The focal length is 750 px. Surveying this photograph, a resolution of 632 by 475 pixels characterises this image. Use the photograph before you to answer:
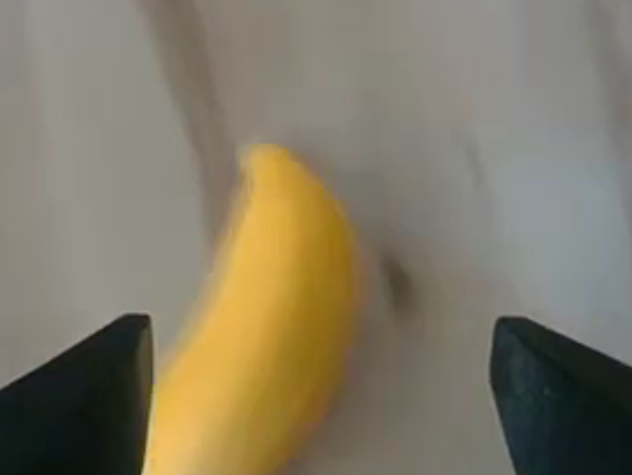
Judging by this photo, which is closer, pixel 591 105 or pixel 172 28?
pixel 591 105

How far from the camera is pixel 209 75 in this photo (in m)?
0.219

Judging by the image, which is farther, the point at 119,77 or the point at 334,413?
the point at 119,77

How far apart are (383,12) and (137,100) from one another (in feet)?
0.251

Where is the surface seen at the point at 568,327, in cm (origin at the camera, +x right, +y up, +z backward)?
(6.4, -2.3, -19.7)

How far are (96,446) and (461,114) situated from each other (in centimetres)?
15.3

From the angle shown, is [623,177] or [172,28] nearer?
[623,177]

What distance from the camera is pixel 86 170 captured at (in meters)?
0.221

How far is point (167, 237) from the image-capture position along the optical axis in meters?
0.215

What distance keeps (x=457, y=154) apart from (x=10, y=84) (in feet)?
0.455

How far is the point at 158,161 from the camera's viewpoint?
218 mm

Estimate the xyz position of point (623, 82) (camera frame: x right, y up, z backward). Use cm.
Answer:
(8.0, 4.1, -20.1)

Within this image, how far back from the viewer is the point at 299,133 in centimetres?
21.2

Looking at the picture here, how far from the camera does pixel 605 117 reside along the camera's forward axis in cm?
20.0

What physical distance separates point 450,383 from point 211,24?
123 millimetres

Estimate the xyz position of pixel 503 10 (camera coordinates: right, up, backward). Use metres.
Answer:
(0.051, 0.062, -0.207)

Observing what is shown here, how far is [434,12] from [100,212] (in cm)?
11.2

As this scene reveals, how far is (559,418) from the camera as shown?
0.295ft

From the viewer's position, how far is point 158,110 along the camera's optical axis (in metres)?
0.220

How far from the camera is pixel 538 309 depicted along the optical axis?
19.8 centimetres

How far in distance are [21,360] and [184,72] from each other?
98 millimetres
